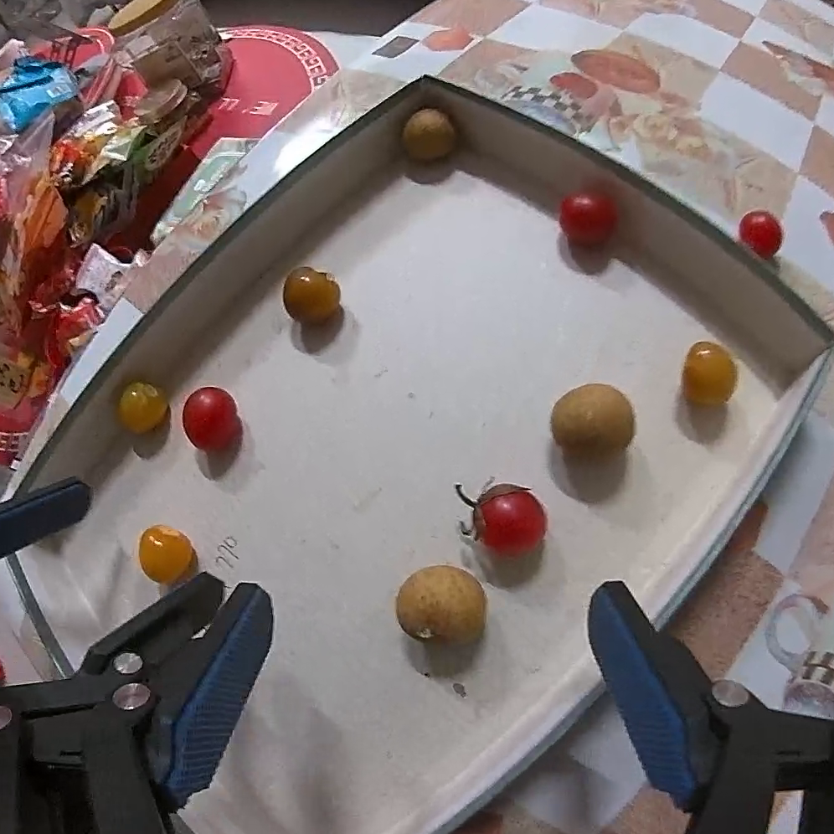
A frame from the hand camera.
Pushed sideways the short way to the frame's border, which border does the red tomato located at (211, 420) hit, right or left?
Answer: Left
Seen from the camera, does reaching the tan fruit located at (439, 602) from its right put the hand between the red tomato located at (211, 420) and the tan fruit located at (439, 602)?
Answer: No
